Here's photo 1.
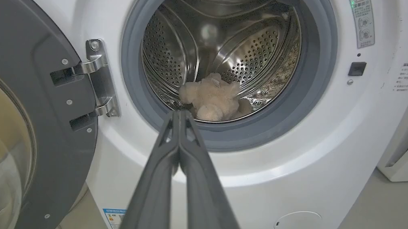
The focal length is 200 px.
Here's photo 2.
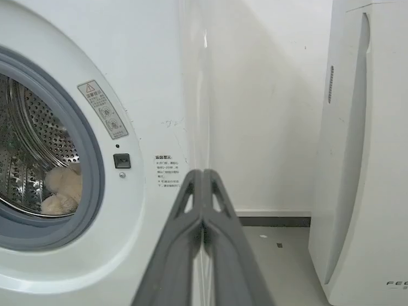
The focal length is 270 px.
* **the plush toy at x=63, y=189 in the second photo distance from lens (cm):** 60.7
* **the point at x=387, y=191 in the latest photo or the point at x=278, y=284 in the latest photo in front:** point at x=387, y=191 in the latest photo
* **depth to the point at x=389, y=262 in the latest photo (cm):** 58.3
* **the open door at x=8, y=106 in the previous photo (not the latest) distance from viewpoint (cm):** 20.3
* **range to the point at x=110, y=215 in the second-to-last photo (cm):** 50.3
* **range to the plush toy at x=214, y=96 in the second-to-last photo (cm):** 54.5
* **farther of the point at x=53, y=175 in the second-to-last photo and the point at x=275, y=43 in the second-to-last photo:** point at x=275, y=43 in the second-to-last photo
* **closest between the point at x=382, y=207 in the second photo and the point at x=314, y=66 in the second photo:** point at x=382, y=207 in the second photo
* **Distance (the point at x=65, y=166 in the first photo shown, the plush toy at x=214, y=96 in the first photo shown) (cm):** 37.4
